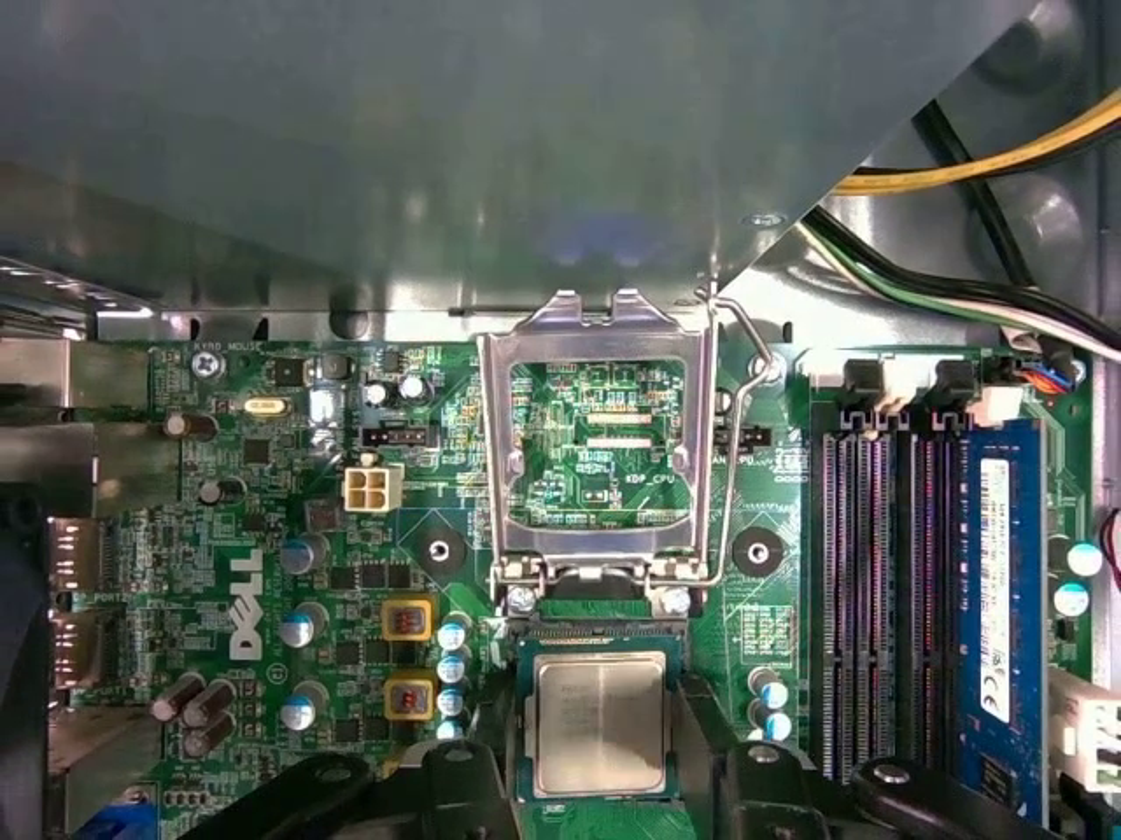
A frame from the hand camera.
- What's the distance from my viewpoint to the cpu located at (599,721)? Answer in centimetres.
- Maybe 15.5 centimetres.
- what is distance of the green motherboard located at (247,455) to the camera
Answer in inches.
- The depth is 6.5 inches.
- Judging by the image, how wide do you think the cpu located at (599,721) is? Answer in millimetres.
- Around 28 millimetres, I'd say.
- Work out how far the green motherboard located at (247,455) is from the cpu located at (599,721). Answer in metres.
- The distance is about 0.103 metres.
